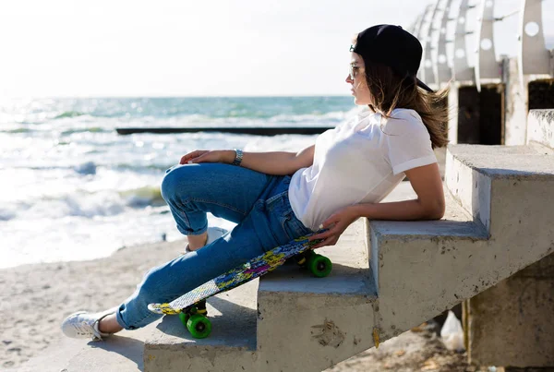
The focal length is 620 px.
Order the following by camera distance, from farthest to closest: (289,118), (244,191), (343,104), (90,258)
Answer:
(343,104), (289,118), (90,258), (244,191)

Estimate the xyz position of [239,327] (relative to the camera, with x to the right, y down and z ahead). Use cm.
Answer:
(-14, 51, 224)

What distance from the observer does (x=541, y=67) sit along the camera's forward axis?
344 cm

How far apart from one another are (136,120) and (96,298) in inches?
1571

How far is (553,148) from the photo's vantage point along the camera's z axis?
2.69 m

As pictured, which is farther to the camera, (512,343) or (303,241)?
(512,343)

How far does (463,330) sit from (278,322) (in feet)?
8.16

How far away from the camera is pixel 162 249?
6934mm

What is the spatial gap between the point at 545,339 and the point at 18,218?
8.06 metres

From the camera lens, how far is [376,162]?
85.6 inches

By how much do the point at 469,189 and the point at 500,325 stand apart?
3.89 ft

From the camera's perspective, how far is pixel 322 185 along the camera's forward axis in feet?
7.29

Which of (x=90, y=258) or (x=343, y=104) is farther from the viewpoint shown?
(x=343, y=104)

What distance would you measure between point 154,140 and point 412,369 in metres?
22.3

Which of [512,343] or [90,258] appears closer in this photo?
[512,343]

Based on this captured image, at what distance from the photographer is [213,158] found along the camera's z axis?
8.13ft

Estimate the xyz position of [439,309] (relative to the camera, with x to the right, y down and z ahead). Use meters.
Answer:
(0.52, 0.40, 1.98)

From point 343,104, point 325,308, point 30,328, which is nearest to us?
point 325,308

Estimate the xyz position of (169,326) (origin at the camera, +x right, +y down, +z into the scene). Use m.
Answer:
(-0.39, 0.51, 2.25)

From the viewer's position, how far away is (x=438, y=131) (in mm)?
2242

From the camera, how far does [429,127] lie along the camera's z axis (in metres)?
2.23

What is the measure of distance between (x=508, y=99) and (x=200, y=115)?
4119cm

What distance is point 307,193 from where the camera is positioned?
2291 millimetres
